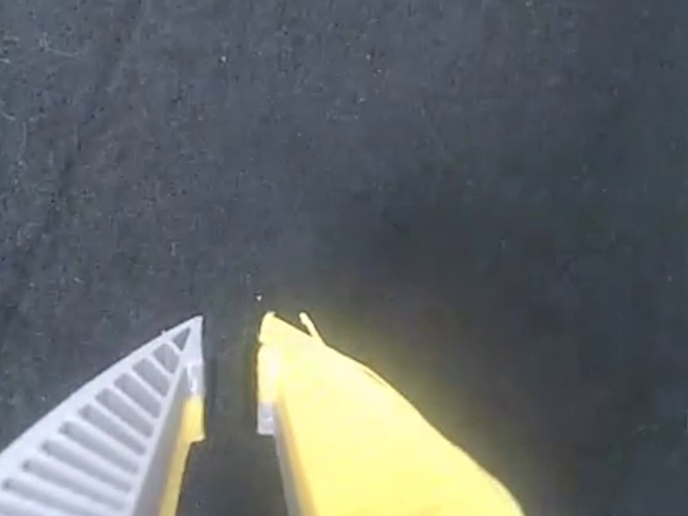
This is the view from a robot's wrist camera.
The camera sees the surface at (x=521, y=412) at a depth of 21.7 cm.
In this image, the depth of the surface at (x=687, y=175) is roughly 21.7 cm.
From the lens, the surface at (x=547, y=369) is about 21.7 cm away.
Measured from the camera, the surface at (x=370, y=360) is 20.6 cm away.
